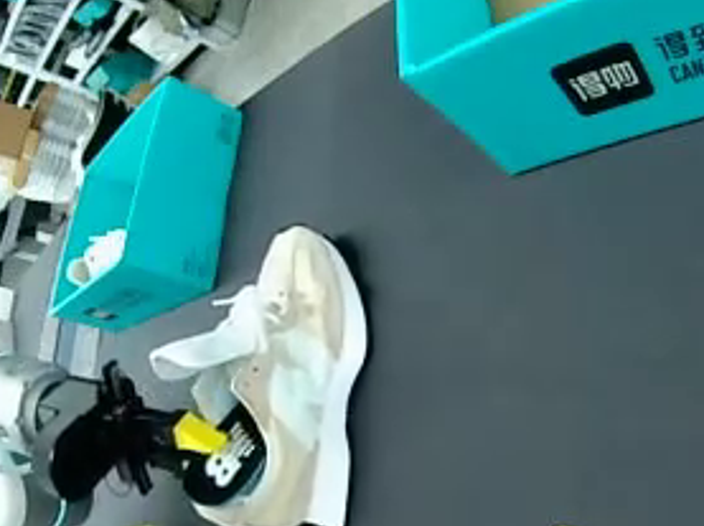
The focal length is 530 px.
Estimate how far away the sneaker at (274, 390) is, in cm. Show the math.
Real size ≈ 21.0 cm
Endpoints: (243, 290), (316, 523)
Size in pixels = √((316 - 243)² + (523 - 290)²) = 244 px
Distance from the camera = focal length · real size / size in pixels = 530 · 21.0 / 244 = 45.6 cm
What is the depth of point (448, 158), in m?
0.450
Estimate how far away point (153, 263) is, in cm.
62.8
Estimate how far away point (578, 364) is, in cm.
33.4
